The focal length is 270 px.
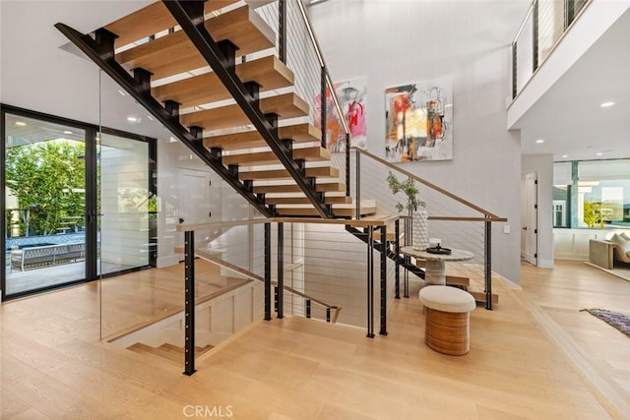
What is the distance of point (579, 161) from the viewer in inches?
264

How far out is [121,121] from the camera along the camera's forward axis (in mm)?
3312

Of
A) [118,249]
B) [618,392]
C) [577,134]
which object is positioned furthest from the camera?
[577,134]

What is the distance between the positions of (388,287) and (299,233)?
236 cm

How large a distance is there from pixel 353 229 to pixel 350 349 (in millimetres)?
2014

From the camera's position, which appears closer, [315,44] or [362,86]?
[315,44]

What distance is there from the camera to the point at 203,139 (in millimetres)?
2648

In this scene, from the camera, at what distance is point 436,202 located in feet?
15.0

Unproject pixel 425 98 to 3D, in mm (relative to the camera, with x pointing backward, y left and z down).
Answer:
(-4629, -1885, -1894)

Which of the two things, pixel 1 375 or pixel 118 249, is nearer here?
pixel 1 375

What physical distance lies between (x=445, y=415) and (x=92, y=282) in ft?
16.7

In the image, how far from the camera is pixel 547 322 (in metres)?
2.81

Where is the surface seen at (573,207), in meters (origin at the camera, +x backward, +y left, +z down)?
(-6.64, -6.31, -0.07)

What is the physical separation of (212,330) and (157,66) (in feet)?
10.2

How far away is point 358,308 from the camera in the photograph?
16.3ft

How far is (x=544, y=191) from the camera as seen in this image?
5887 millimetres

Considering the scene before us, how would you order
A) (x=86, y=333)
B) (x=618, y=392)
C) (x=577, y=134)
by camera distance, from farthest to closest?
(x=577, y=134) > (x=86, y=333) > (x=618, y=392)

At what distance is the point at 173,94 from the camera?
86.4 inches

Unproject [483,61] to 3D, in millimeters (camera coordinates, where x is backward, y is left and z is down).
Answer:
(-4344, -2697, -2375)

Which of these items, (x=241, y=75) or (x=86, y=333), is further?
(x=86, y=333)

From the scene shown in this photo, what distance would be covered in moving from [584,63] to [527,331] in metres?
2.40

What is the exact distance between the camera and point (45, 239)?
394 cm

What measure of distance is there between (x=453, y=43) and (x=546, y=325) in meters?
4.29
